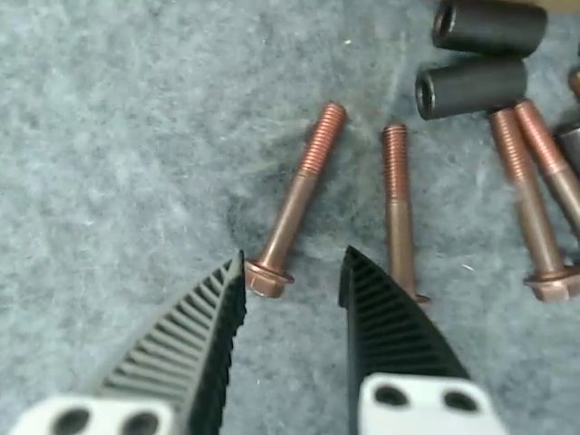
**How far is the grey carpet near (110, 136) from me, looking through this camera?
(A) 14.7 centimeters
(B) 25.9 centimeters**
A

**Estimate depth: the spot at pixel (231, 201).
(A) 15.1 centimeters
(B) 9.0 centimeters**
A

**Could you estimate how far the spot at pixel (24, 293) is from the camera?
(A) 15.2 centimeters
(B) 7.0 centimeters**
A

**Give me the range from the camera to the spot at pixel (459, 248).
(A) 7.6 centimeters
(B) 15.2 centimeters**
B

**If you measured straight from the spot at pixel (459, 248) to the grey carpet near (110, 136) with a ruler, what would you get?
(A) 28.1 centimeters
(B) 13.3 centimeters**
B

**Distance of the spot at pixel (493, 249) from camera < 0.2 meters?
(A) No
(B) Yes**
B

